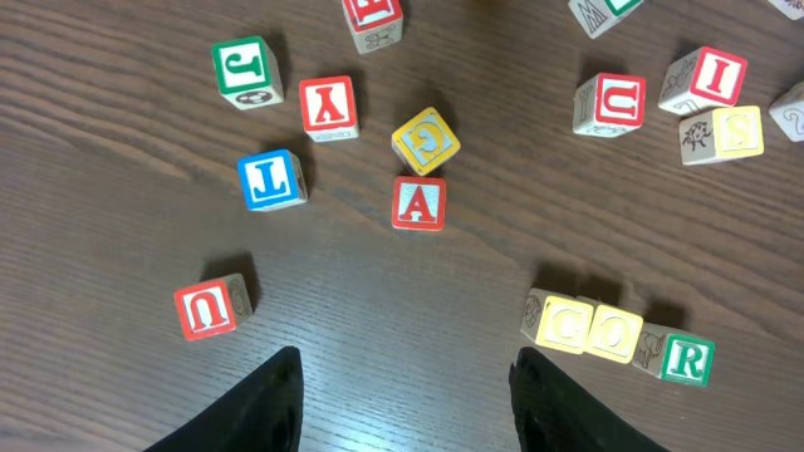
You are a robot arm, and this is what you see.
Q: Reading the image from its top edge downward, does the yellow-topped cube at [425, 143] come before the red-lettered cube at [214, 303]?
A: yes
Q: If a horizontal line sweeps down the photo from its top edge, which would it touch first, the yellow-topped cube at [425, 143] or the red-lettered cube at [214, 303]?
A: the yellow-topped cube
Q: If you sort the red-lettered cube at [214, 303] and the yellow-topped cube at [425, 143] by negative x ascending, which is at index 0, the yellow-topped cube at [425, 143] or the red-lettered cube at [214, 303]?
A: the yellow-topped cube
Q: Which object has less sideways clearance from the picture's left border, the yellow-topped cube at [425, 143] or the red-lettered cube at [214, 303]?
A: the red-lettered cube
